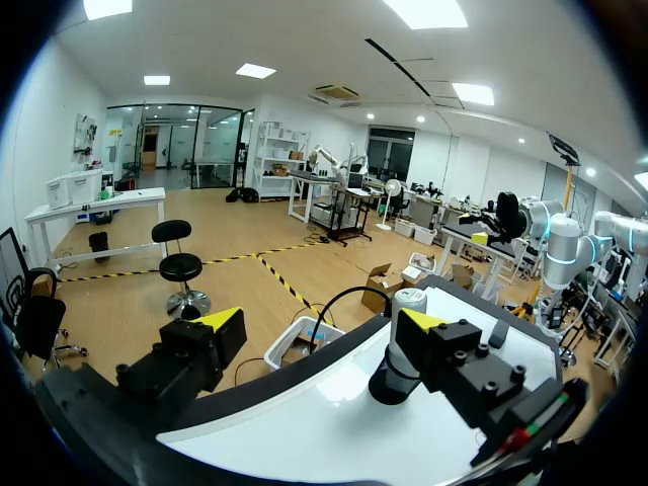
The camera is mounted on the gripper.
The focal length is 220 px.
From where the camera stands, is the point at (375, 262) or the point at (340, 151) closer? The point at (375, 262)
What is the distance between the camera and the point at (349, 57)? 7.0 ft
Say the depth of the point at (345, 141). 19.4 ft
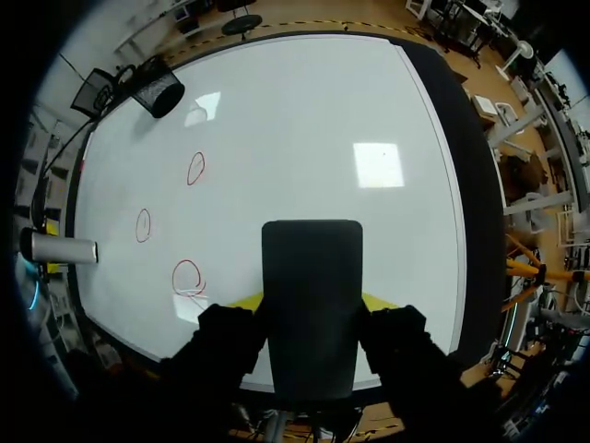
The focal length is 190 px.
From where the camera stands, is the point at (354, 259) or the point at (341, 137) closer? The point at (354, 259)
What is the distance between the camera and the point at (316, 144)? 0.7 ft
Say the depth of the point at (355, 184). 0.7 ft
